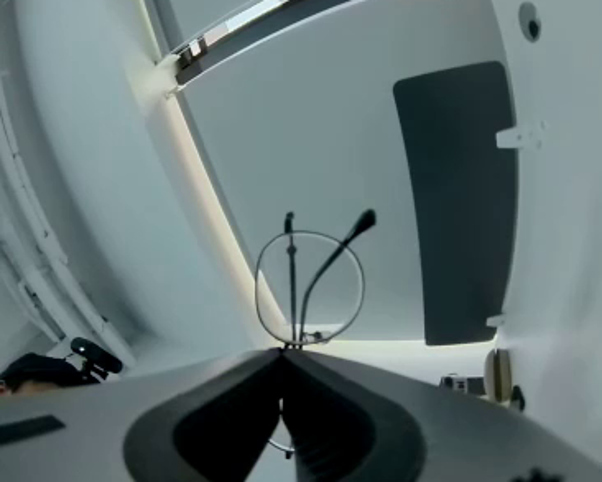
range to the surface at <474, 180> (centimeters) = 49.8
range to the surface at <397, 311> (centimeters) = 92.8
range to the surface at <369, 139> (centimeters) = 65.9
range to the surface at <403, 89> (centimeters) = 43.8
